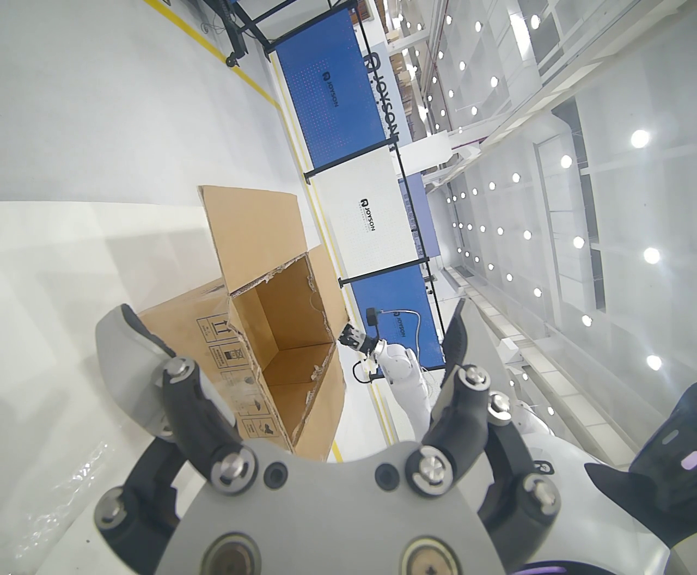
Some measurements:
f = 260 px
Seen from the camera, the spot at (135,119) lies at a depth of 44.0 inches.
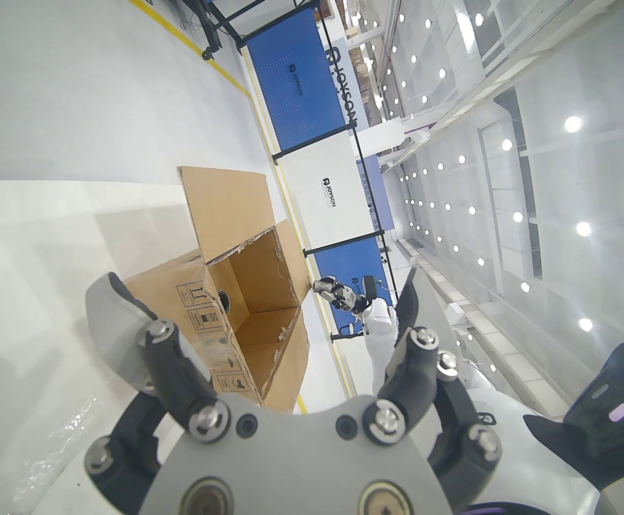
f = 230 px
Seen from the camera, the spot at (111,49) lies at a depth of 43.8 inches.
